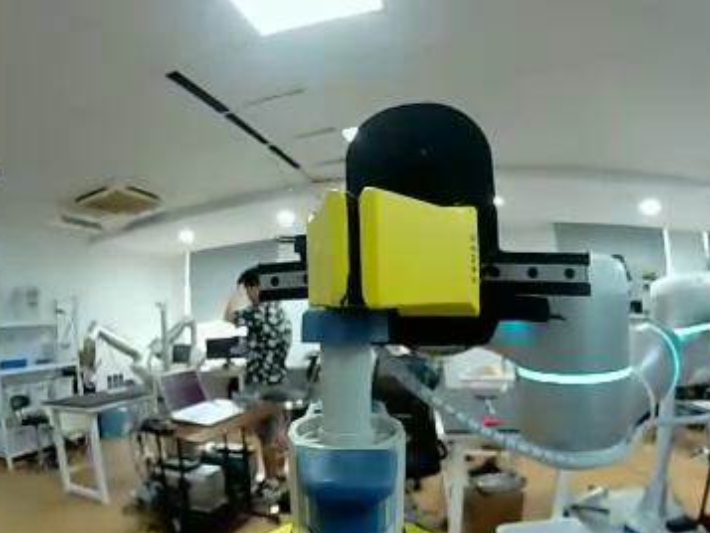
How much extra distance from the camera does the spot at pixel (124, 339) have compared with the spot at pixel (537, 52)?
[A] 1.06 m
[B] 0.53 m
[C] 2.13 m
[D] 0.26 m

[B] 0.53 m

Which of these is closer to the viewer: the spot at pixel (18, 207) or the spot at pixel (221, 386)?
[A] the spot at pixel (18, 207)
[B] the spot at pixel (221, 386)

[A] the spot at pixel (18, 207)

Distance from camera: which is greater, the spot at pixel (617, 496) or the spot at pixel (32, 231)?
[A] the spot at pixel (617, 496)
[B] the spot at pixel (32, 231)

[B] the spot at pixel (32, 231)

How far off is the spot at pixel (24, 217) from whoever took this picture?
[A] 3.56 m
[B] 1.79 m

[A] 3.56 m

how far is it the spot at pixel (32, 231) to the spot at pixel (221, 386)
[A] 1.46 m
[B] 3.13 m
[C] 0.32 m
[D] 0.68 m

[B] 3.13 m

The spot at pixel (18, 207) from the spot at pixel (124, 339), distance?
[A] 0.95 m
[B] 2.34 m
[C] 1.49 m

[B] 2.34 m

